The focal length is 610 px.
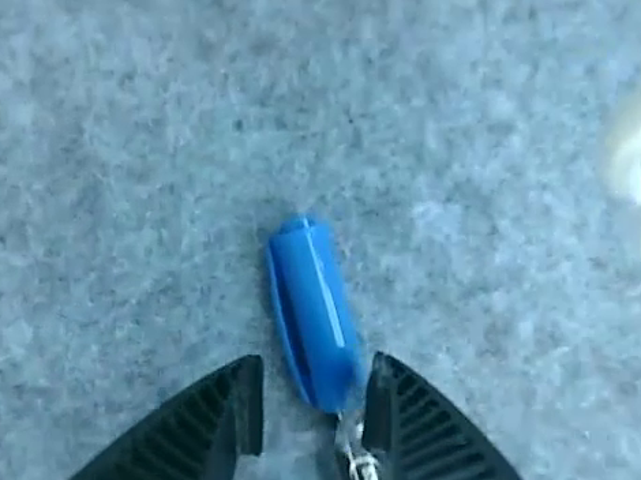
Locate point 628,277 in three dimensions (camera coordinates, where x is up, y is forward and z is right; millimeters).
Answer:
(-9, 147, 72)

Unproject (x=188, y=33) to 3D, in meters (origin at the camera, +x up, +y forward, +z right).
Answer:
(0.044, 0.133, -0.028)

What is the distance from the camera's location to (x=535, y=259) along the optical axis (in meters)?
0.14

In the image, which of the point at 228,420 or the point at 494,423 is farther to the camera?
the point at 494,423

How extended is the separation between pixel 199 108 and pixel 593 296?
0.329 feet

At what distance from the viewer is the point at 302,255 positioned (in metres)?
0.13

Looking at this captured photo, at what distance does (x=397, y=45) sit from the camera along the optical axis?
0.456ft

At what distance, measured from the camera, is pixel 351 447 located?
134mm

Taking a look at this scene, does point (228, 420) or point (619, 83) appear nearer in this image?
point (228, 420)

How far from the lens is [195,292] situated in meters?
0.13

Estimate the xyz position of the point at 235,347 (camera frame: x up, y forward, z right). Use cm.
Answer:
(-2.3, 13.3, -1.9)

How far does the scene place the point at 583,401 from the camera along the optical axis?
5.76 inches

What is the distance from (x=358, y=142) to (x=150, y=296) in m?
0.06

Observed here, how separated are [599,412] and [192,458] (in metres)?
0.10

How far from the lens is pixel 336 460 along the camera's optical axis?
0.452 feet

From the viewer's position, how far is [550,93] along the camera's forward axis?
0.14 metres

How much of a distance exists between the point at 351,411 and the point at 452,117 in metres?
0.07

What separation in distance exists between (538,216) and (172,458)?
97 millimetres

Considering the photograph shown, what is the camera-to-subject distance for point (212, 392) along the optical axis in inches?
4.42
